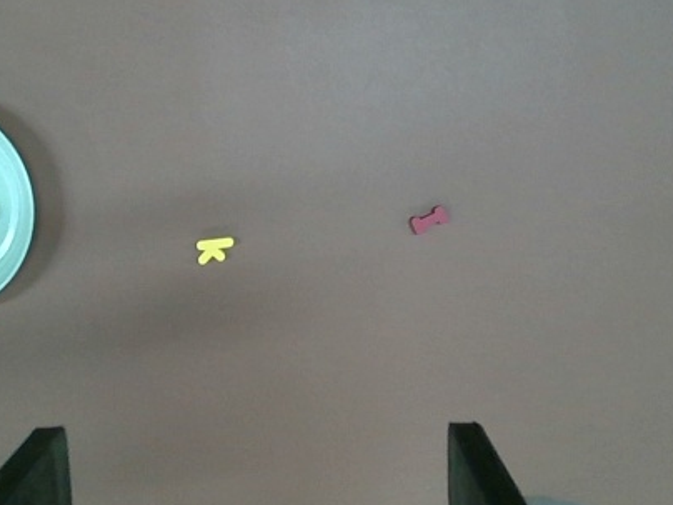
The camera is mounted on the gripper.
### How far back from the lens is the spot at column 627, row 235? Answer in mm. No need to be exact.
624 mm.

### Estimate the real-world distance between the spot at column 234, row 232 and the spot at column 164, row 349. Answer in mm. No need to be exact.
131 mm.

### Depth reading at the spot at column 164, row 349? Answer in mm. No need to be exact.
611 mm.

